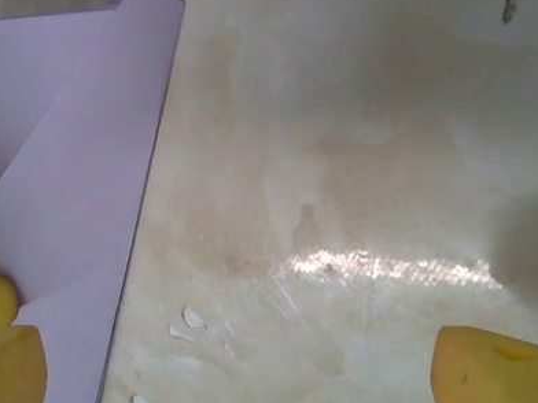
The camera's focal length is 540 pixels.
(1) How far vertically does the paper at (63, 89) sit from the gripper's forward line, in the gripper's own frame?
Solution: 2.1 cm up
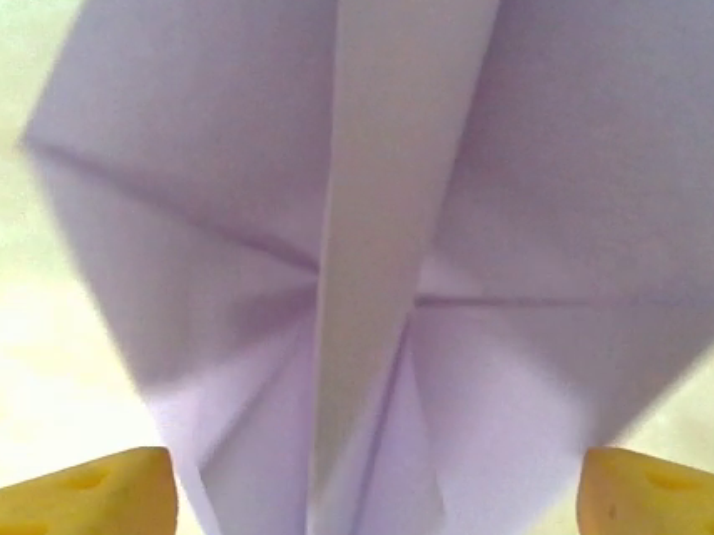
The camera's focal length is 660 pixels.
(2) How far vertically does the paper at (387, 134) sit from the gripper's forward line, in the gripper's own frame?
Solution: 3.9 cm up
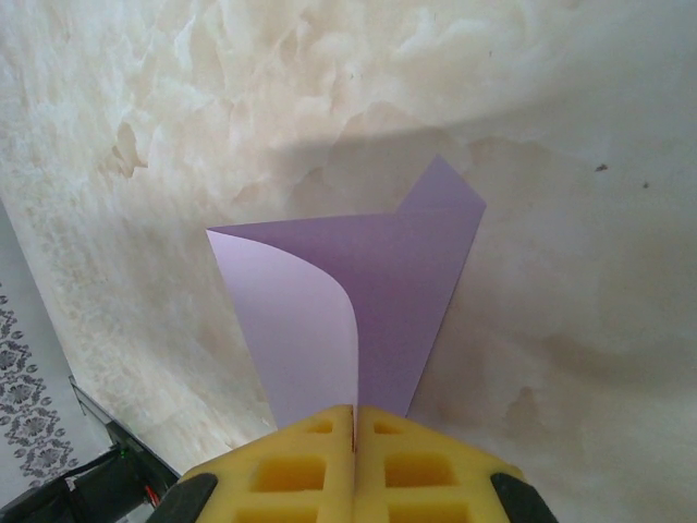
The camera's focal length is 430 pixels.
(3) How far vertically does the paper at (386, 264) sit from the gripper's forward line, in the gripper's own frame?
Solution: 2.7 cm up
